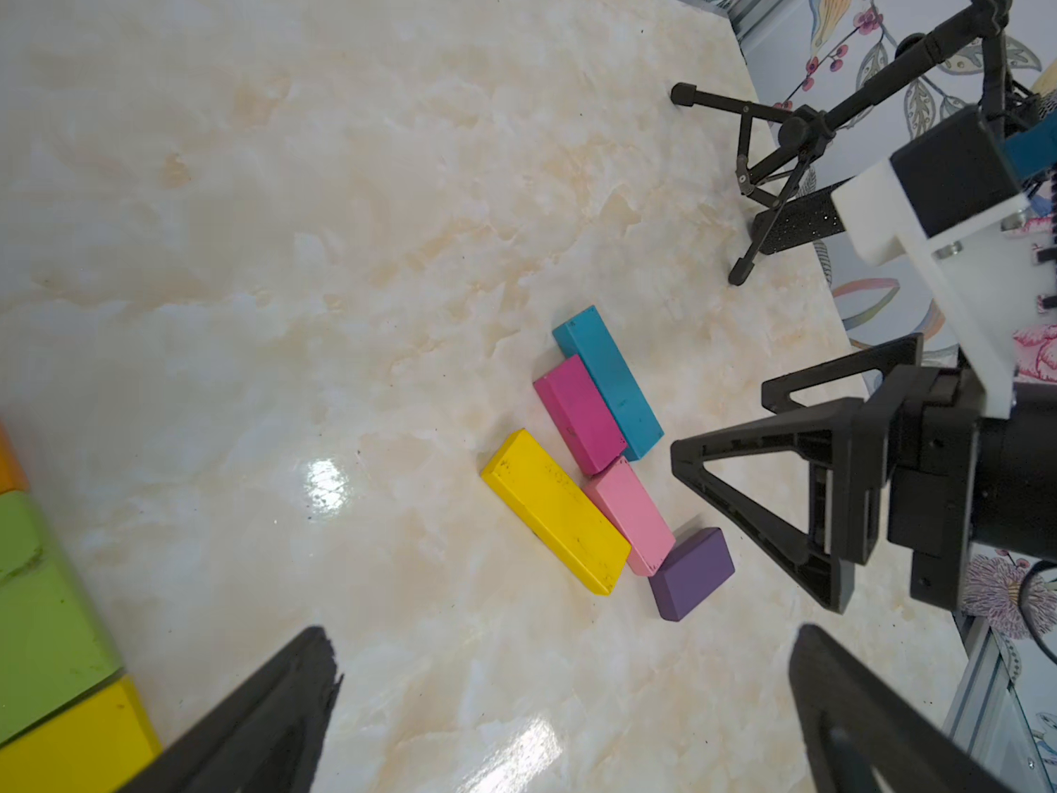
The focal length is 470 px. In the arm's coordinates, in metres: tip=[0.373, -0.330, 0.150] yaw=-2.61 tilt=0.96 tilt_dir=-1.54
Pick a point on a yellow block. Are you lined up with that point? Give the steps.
Yellow block: pixel (40, 772)
Where the gripper would land if lowered straight down: (384, 608)
Error right in the picture ≈ -0.093 m
Error up in the picture ≈ -0.036 m
Picture right, in the arm's axes = (cos(yaw), sin(yaw)) = (cos(-2.61), sin(-2.61)) = (-0.862, -0.507)
Picture up, in the arm's axes = (-sin(yaw), cos(yaw)) = (0.507, -0.862)
Move = error right * picture right + error up * picture up = -0.093 * (-0.862, -0.507) + (-0.036) * (0.507, -0.862) = (0.062, 0.078) m
Goal = tip + move = (0.373, -0.330) + (0.062, 0.078) = (0.435, -0.252) m
Distance to move = sqrt(0.062^2 + 0.078^2) = 0.100 m
Lined up (within 0.02 m)? 0.100 >= 0.02, so no
